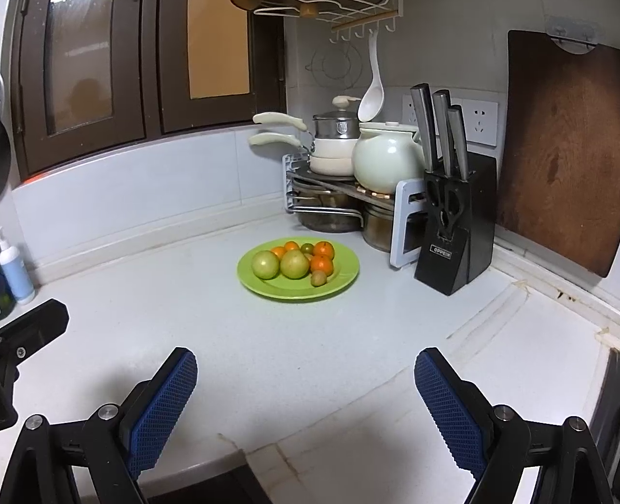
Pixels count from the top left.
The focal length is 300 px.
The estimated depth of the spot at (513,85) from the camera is 38.3 centimeters.
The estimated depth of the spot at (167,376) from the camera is 8.5 centimeters.
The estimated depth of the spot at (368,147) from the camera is 51.1 centimeters.
